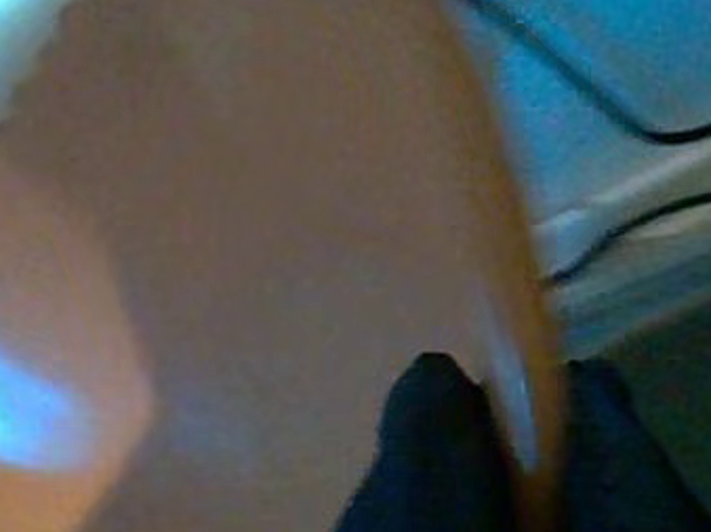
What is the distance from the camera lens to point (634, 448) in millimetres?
69

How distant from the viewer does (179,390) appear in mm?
156

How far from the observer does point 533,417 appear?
2.93 inches

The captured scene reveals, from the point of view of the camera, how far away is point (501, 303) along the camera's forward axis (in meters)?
0.08

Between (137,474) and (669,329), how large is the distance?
0.27m

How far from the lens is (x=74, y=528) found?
0.17 m

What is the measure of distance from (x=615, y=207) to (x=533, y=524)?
40.8 cm

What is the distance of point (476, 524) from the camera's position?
6.5 centimetres

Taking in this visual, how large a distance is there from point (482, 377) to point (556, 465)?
0.048 ft

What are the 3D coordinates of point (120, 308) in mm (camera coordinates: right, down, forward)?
(-45, 8, 170)

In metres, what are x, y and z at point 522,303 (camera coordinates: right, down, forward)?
(0.017, 0.004, 0.082)

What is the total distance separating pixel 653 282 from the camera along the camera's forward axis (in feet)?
1.30

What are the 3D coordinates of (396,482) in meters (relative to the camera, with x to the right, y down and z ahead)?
(0.003, 0.018, 0.070)

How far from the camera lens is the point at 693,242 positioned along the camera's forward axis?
0.41 m

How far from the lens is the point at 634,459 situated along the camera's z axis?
6.8 centimetres
